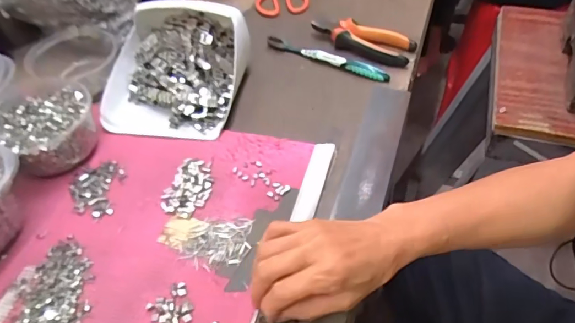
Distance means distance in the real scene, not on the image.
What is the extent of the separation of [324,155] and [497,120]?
0.824 feet

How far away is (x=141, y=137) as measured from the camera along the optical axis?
54.5 cm

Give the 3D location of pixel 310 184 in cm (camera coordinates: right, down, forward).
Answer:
(2.6, 2.4, 47.4)

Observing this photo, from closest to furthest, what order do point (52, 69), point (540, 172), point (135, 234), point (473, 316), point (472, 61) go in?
point (540, 172), point (135, 234), point (473, 316), point (52, 69), point (472, 61)

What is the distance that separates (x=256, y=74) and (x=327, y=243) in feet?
1.173

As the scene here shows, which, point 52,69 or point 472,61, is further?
point 472,61

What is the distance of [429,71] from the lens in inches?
56.36

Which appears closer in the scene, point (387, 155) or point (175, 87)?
point (387, 155)

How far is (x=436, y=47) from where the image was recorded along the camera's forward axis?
137.4cm

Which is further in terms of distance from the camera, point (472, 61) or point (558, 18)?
point (472, 61)

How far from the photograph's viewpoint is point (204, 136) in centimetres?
53.3

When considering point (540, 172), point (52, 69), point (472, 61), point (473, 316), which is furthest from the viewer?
point (472, 61)

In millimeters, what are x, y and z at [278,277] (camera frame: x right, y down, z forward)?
(-6, 89, 339)

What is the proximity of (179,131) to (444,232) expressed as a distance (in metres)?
0.327

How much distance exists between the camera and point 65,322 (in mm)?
398

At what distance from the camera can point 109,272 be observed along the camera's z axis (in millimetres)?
430

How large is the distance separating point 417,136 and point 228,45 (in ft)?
3.629

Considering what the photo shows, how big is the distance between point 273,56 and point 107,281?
371 mm

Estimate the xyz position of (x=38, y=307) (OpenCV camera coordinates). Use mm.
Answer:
(-213, 127, 407)

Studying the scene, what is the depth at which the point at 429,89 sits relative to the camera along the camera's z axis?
1.479 meters

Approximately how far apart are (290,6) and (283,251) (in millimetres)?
482

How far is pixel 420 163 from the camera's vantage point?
108.5 cm

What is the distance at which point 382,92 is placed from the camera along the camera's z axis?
0.557m
